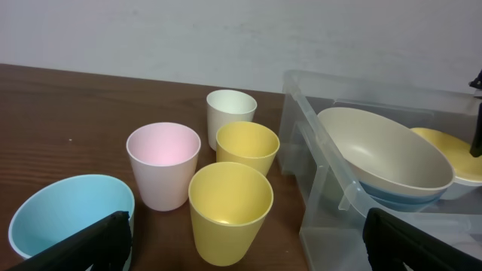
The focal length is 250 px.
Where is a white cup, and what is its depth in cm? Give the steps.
Pixel: (231, 105)
Edges: (208, 120), (252, 118)
Size in pixels = √((252 − 208)² + (120 − 118)²) = 44 px
Physical size ≈ 6.6 cm
Depth = focal length × physical size ÷ size in pixels = 250 × 6.6 ÷ 44 = 37.5 cm
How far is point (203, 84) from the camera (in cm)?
60.4
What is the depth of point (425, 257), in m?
0.064
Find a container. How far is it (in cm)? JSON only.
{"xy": [434, 109], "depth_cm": 42.9}
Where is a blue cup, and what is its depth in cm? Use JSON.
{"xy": [80, 199], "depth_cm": 20.9}
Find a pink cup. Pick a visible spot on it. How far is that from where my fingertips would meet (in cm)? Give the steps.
Where the fingertips would meet: at (240, 222), depth ≈ 9.5 cm
Pink cup: at (163, 144), depth ≈ 29.5 cm
Forward = object depth − fingertip depth = 29.5 − 9.5 = 20.0 cm
Right of the fingertips ≈ -9.6 cm
Down from the fingertips ≈ -2.4 cm
Distance = √(forward² + right² + down²) = √(20.0² + (-9.6)² + (-2.4)²) = 22.3 cm
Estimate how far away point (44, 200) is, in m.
0.188
